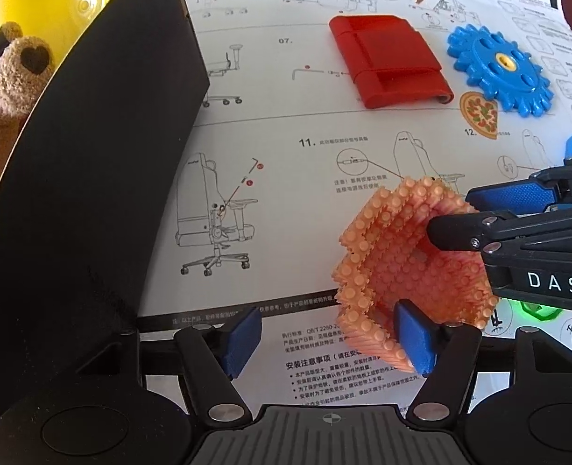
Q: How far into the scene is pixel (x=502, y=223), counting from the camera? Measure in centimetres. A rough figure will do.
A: Around 12 cm.
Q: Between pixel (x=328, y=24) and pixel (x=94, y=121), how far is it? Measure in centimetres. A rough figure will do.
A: Roughly 23 cm.
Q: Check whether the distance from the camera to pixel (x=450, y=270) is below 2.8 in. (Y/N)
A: N
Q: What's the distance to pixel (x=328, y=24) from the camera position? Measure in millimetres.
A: Looks like 264 mm.
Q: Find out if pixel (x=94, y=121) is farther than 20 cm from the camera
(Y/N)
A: N
